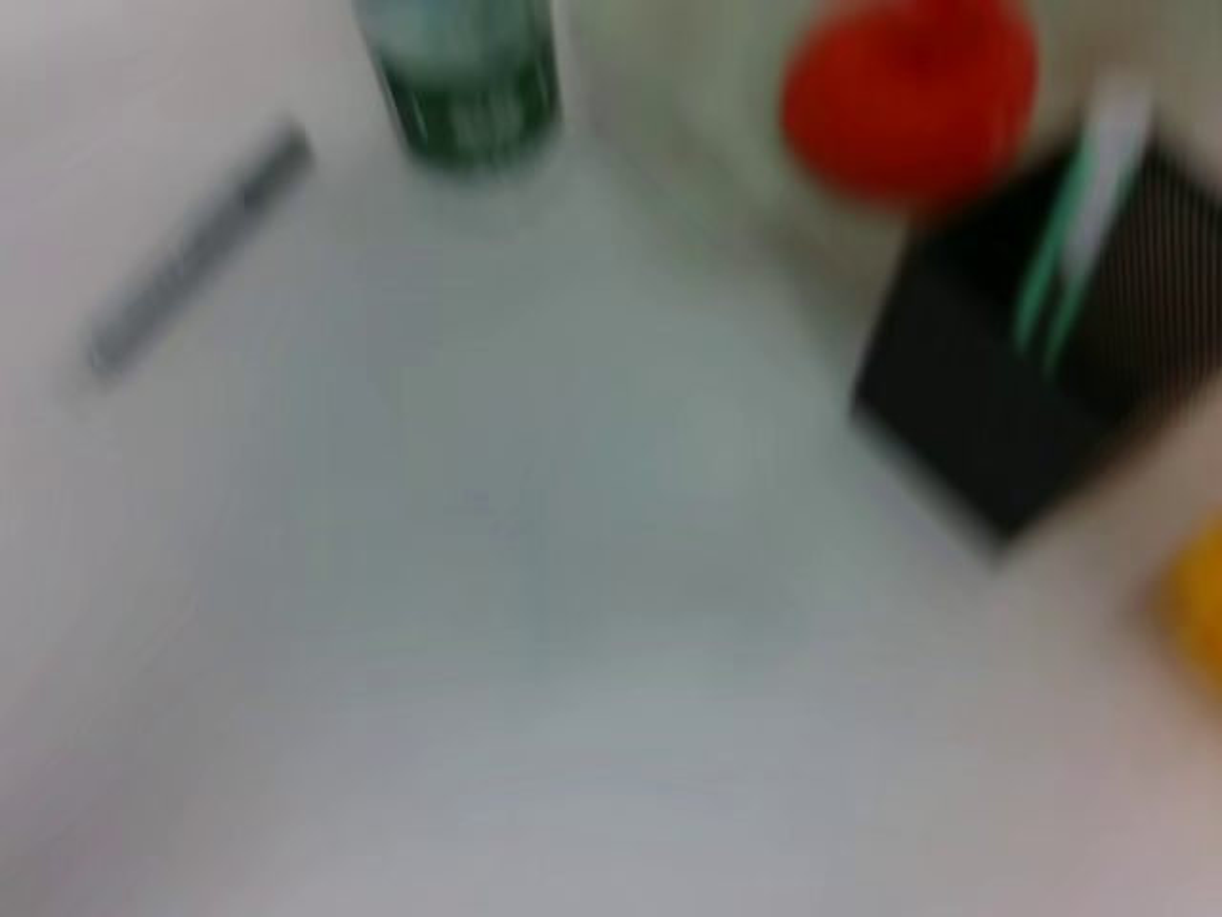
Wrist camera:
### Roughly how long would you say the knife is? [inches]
4.2

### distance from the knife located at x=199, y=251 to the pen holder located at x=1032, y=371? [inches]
10.6

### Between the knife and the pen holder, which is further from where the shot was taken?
knife

